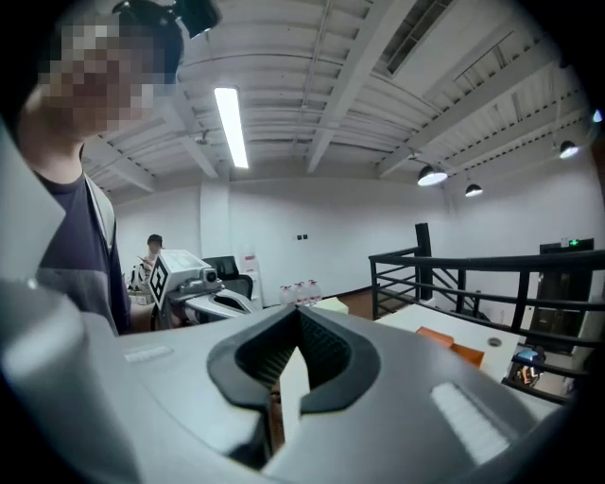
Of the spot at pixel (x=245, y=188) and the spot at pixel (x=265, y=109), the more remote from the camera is the spot at pixel (x=245, y=188).
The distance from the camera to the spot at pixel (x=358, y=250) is 3.03 m.
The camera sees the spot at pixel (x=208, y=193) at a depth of 2.41 m.
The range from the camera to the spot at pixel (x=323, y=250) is 2.91 m.
